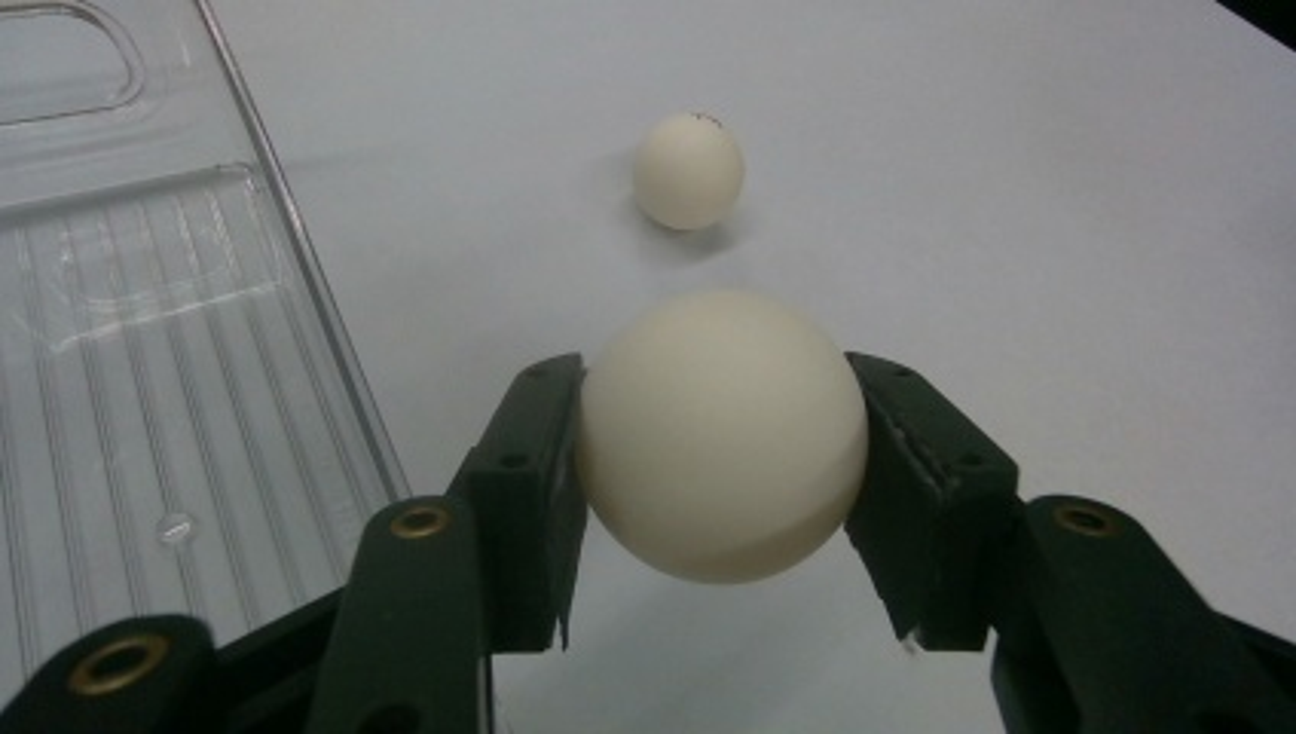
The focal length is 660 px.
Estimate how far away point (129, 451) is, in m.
0.17
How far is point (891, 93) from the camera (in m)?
0.32
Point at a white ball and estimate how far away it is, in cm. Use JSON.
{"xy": [689, 169], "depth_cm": 21.7}
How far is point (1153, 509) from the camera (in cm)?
21.6
